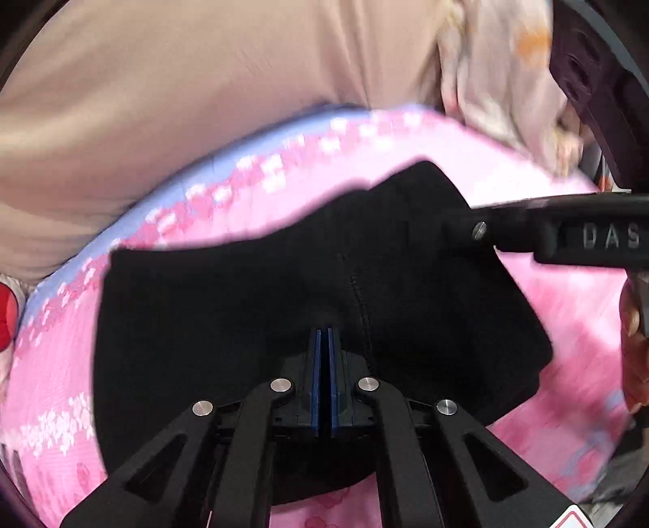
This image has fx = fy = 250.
How far is the surface at (299, 88) from where the picture was taken?
=> 39.2 cm
Which is farther away in this picture, the surface at (259, 187) or the surface at (541, 308)?
=> the surface at (259, 187)
Give a pixel on the pink flowered bedspread, and its distance along the optical axis in cm. (Use "absent" if it's out of view.)
=> (365, 146), 39.7 cm
